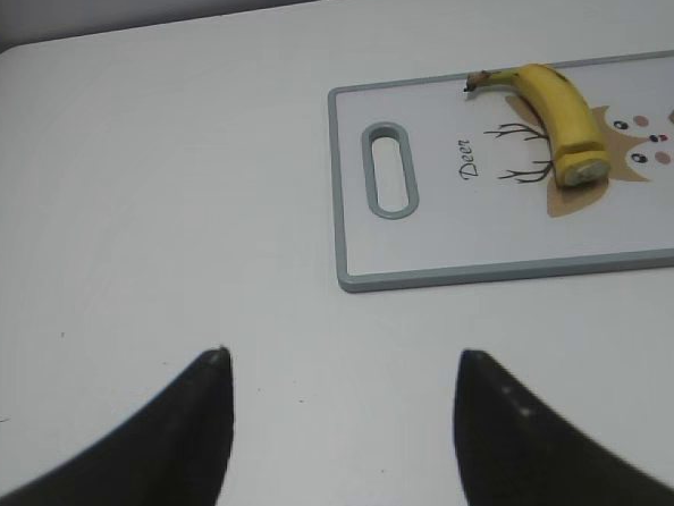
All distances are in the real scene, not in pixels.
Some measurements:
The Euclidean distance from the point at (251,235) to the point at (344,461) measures 0.19 m.
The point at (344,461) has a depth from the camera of 0.33 m.
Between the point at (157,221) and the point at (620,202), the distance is 0.36 m.
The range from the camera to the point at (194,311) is 0.41 m.
